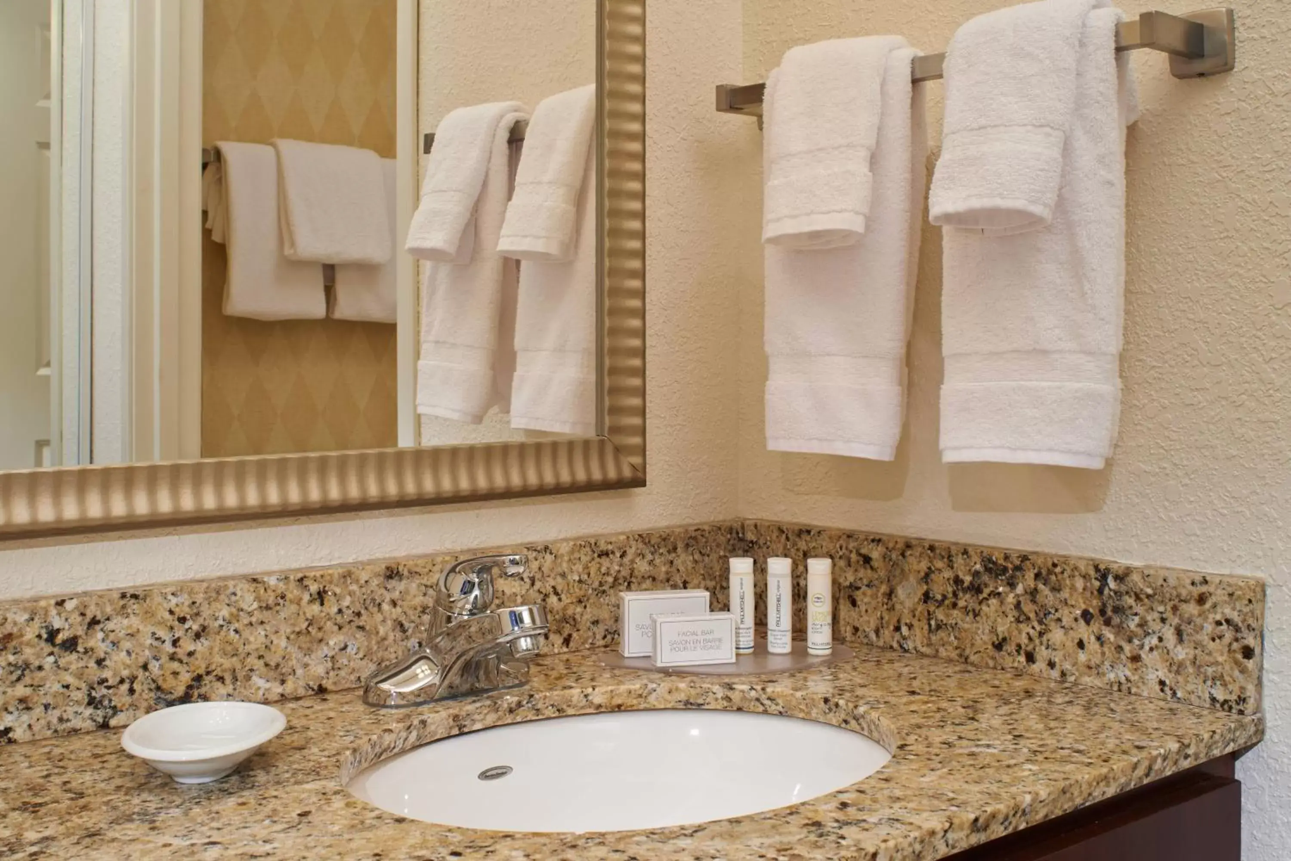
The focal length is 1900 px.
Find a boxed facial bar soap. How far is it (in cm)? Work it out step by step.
Location: (652, 607)
Edges: (619, 636), (702, 589)
Apparent span = √((702 - 619)² + (636 - 589)²) = 95 px
True span ≈ 8.4 cm
Distance from the camera = focal length × true span / apparent span = 1900 × 8.4 / 95 = 168.0 cm
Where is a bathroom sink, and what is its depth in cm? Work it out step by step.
Location: (619, 772)
Edges: (347, 788), (890, 757)
Apparent span = √((890 - 347)² + (788 - 757)²) = 544 px
True span ≈ 42.6 cm
Distance from the camera = focal length × true span / apparent span = 1900 × 42.6 / 544 = 148.8 cm
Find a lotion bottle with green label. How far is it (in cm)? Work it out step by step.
Location: (820, 607)
Edges: (819, 559), (820, 653)
Apparent span = √((820 - 819)² + (653 - 559)²) = 94 px
True span ≈ 8.2 cm
Distance from the camera = focal length × true span / apparent span = 1900 × 8.2 / 94 = 165.7 cm
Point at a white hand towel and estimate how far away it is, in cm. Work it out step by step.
Location: (850, 297)
Edges: (819, 452), (904, 49)
Apparent span = √((904 - 819)² + (452 - 49)²) = 412 px
True span ≈ 34.0 cm
Distance from the camera = focal length × true span / apparent span = 1900 × 34.0 / 412 = 156.8 cm
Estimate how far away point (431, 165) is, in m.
1.569
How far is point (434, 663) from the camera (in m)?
1.509
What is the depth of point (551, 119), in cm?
165.8
